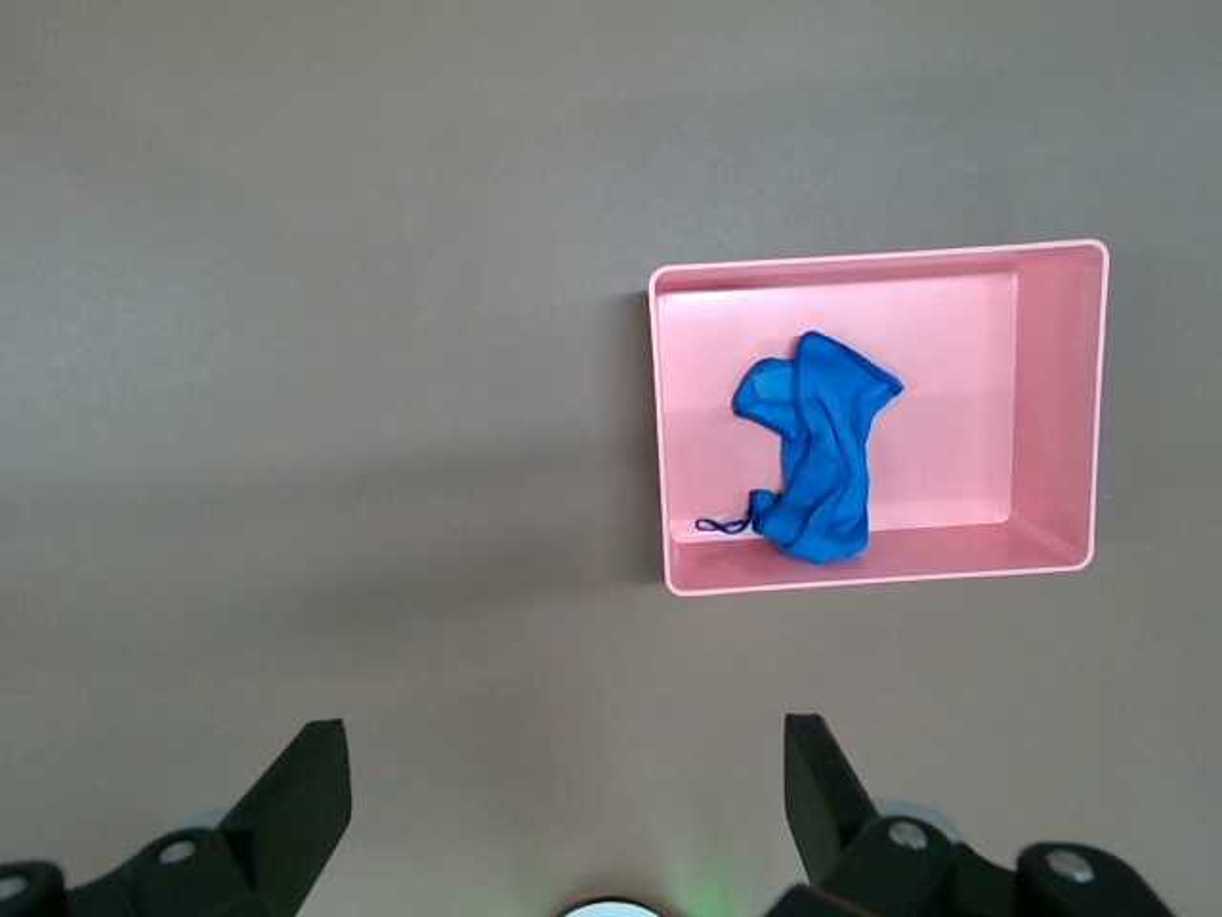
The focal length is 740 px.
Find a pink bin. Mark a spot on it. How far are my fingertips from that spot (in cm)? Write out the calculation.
Where the fingertips would meet: at (566, 730), depth ≈ 16.4 cm
Pink bin: at (990, 333), depth ≈ 61.1 cm
Ahead = object depth − fingertip depth = 61.1 − 16.4 = 44.7 cm
Right of the fingertips ≈ 32.2 cm
Down from the fingertips ≈ -16.6 cm
Distance = √(ahead² + right² + down²) = √(44.7² + 32.2² + (-16.6)²) = 57.5 cm
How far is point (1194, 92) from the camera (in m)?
0.578
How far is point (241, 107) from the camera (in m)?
0.586
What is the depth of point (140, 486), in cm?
64.4
